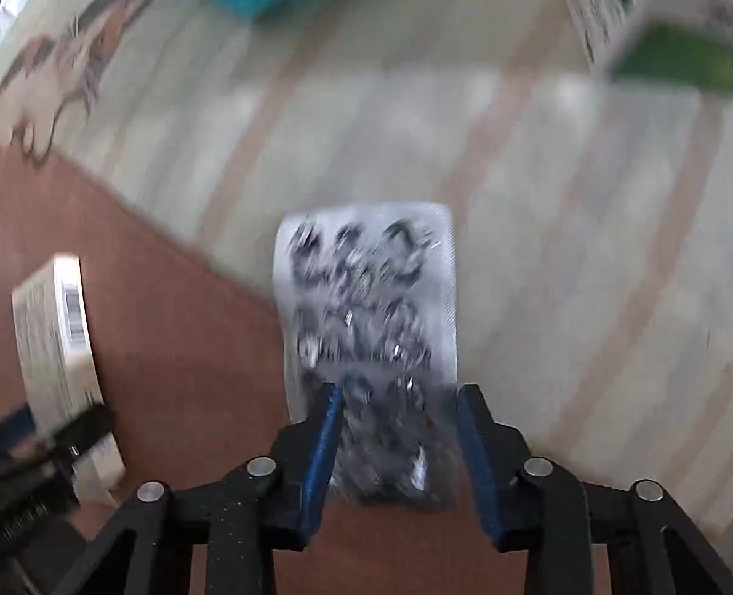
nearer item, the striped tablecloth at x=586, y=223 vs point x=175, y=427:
the striped tablecloth at x=586, y=223
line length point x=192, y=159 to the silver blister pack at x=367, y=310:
9.8 cm
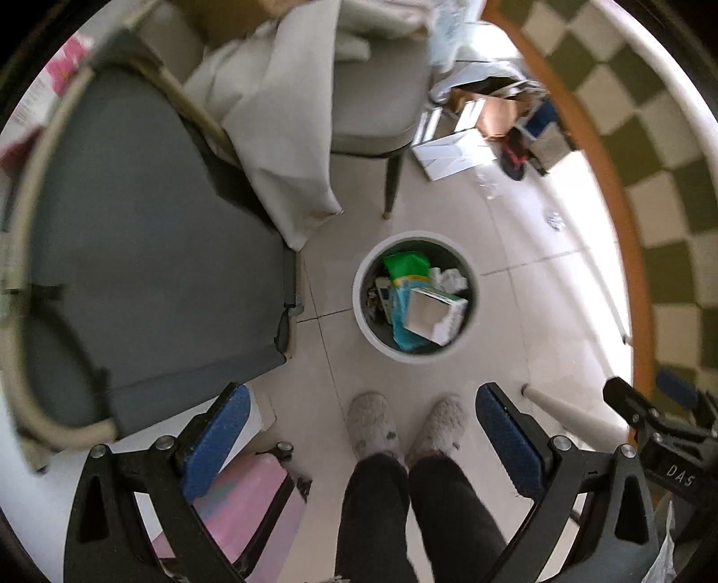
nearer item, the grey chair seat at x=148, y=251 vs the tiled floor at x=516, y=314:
the grey chair seat
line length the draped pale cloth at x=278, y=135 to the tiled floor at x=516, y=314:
78.5 cm
